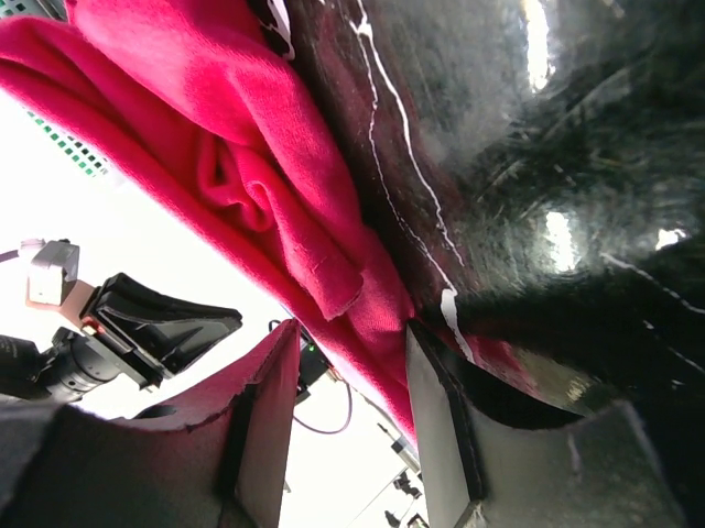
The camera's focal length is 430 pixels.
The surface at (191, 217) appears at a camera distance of 0.107 metres.
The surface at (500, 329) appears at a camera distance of 0.100 metres.
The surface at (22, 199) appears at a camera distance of 0.710 metres.
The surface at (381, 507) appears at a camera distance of 2.324 metres.
